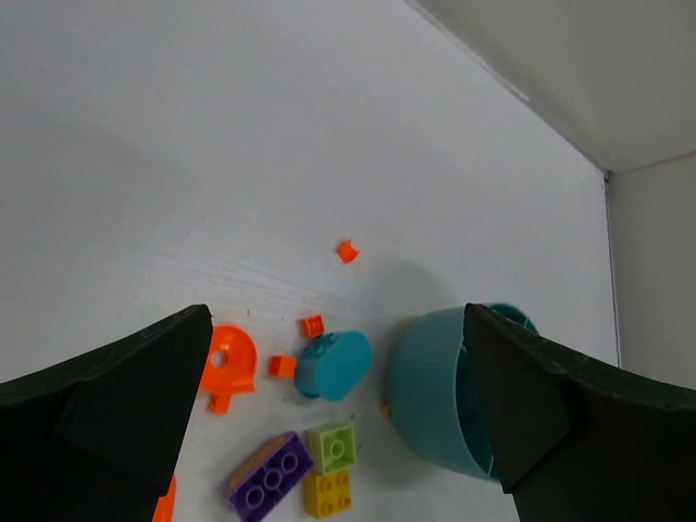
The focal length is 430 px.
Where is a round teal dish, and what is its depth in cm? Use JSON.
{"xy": [438, 419], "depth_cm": 32.7}
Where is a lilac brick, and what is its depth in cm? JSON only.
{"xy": [281, 462], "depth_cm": 30.1}
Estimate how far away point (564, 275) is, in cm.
65.4
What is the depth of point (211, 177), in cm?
32.9
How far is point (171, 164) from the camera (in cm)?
31.1
